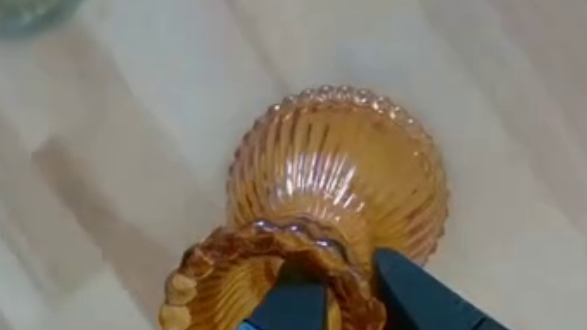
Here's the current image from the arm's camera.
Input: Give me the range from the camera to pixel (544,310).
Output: 17 cm.
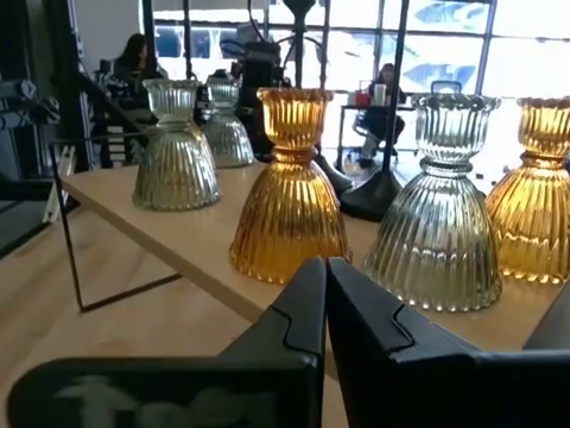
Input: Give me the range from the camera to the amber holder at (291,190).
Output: 20 cm.
